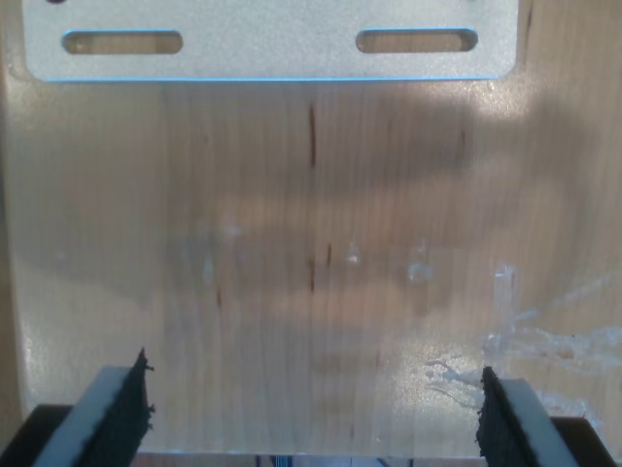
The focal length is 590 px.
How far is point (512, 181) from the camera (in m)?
0.155
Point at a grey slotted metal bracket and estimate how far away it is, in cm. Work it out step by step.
Location: (267, 44)
Edges: (23, 40), (516, 40)
Size in the image = 516 − 23 = 493 px
Actual size ≈ 12.2 cm
Distance from the camera = focal length × actual size ÷ size in the image = 590 × 12.2 ÷ 493 = 14.6 cm
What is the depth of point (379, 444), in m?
0.172
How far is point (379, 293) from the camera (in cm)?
16.3
